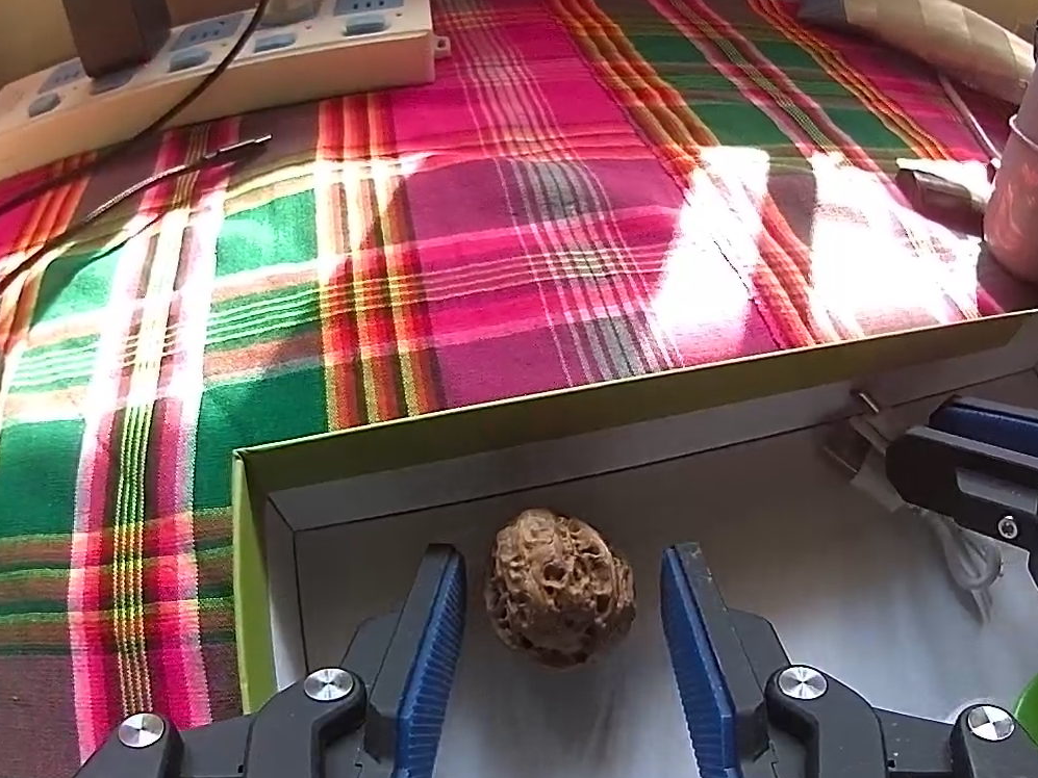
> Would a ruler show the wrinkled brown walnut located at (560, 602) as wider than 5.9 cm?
No.
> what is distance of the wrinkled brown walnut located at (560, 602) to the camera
10 cm.
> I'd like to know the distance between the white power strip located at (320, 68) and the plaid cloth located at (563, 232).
14 cm.
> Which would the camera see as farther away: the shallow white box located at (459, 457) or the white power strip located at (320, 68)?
The white power strip.
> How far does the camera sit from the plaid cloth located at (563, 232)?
20 cm.
